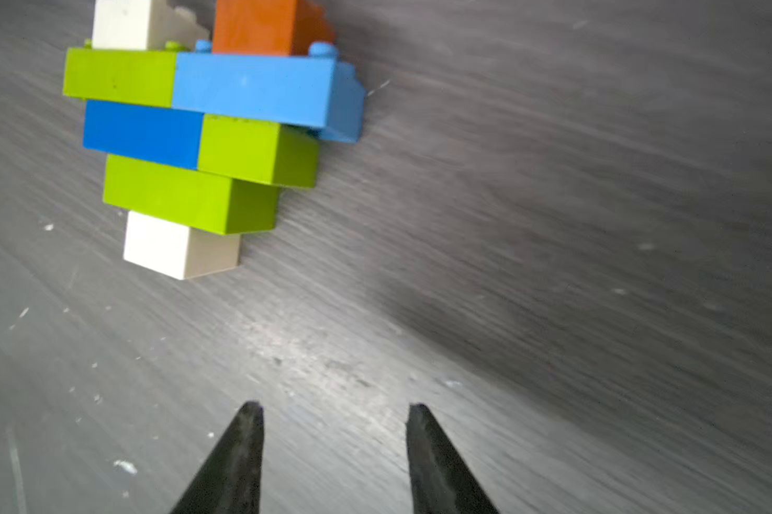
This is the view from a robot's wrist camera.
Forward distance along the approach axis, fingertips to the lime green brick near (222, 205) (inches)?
2.0 inches
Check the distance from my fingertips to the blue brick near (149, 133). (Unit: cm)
12.0 centimeters
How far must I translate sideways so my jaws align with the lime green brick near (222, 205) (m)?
left by 0.050 meters
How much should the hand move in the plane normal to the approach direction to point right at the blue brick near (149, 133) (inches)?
left by 3.2 inches / up by 2.2 inches
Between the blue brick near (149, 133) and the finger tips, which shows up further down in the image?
the finger tips
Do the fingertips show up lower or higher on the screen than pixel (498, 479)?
higher
